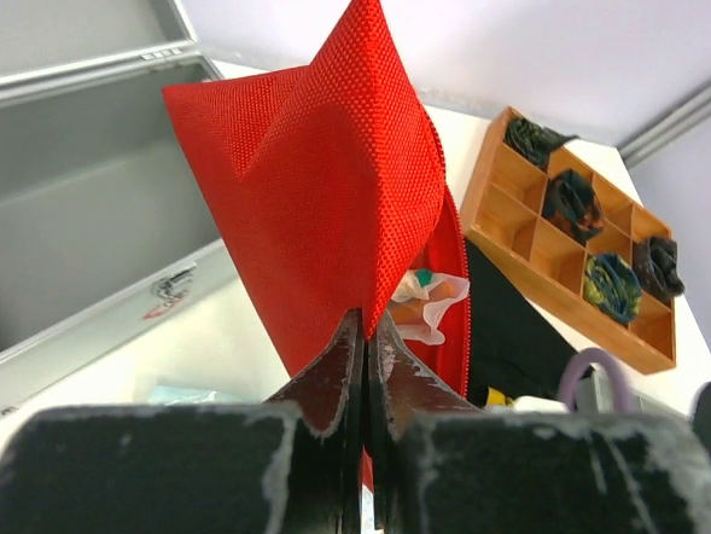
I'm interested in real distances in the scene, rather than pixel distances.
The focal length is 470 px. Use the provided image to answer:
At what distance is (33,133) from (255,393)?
26.2cm

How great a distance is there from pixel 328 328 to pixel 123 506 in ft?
0.363

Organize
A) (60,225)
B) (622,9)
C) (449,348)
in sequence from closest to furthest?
(449,348)
(60,225)
(622,9)

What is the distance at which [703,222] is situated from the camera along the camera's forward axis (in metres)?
0.797

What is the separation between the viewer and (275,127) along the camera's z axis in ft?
0.403

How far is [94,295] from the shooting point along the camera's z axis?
39.0cm

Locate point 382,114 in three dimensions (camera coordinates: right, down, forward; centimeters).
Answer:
(0.6, -3.3, 10.0)

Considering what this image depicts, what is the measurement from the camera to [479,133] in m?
0.709

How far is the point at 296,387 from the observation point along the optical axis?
0.285 ft

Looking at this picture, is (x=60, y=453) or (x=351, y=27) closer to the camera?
(x=60, y=453)

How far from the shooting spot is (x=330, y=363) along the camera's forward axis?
0.099 metres

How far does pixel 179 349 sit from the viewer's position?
1.320 ft

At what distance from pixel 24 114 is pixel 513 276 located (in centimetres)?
50.7

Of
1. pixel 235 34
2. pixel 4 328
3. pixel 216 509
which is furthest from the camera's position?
pixel 235 34

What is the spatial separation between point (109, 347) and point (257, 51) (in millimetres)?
382

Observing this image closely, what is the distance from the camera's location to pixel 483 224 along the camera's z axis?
62.1 cm

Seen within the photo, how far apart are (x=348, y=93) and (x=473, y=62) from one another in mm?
610

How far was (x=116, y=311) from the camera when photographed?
0.301 m

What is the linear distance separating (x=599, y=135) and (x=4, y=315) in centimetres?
92.5

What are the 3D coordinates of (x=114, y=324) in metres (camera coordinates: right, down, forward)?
(-0.163, 0.039, 0.323)

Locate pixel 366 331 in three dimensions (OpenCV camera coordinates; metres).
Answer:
(0.003, 0.016, 0.120)

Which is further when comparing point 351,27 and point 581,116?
point 581,116

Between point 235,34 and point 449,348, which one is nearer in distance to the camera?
point 449,348
